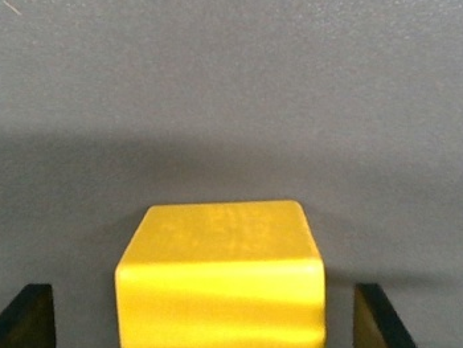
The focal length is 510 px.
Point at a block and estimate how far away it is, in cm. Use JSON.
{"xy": [218, 281], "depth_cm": 11.8}
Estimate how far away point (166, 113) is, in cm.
16.3
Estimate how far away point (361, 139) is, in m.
0.17
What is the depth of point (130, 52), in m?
0.16
